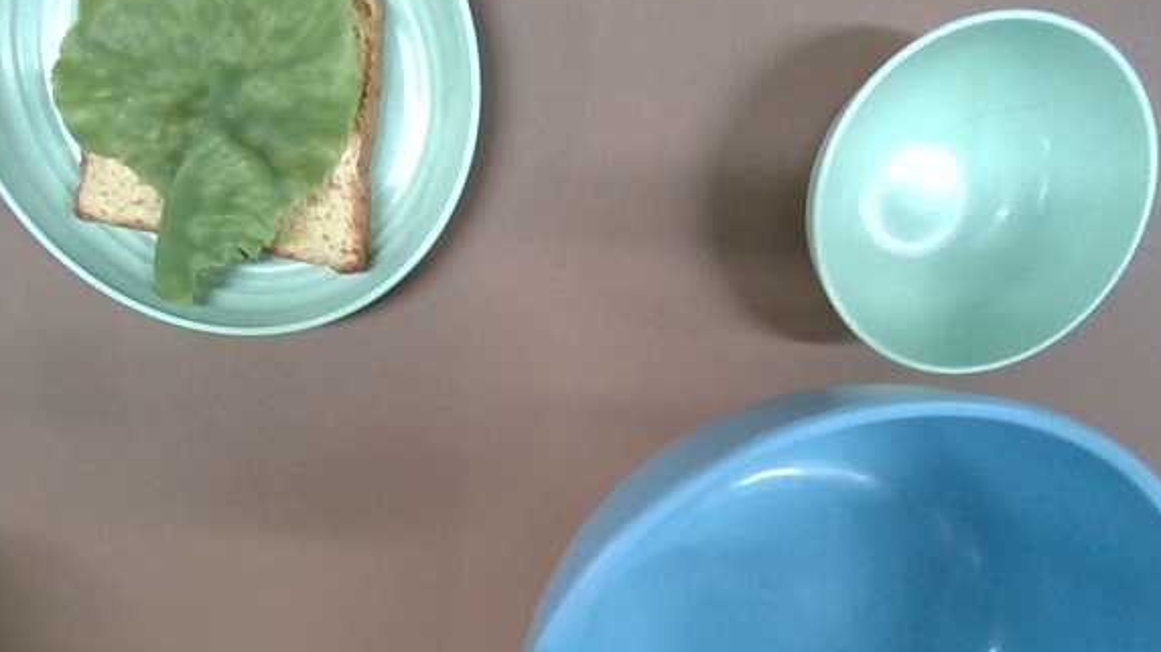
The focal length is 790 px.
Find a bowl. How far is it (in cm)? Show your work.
Position in the image: (983, 181)
Opposite edges: (874, 78), (1099, 304)
Apparent size = √((1099 - 874)² + (304 - 78)²) = 319 px
Real size ≈ 13.1 cm
Distance = focal length × real size / apparent size = 790 × 13.1 / 319 = 32.4 cm
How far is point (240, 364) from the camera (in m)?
0.36
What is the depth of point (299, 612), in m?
0.41
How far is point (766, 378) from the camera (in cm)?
38.0
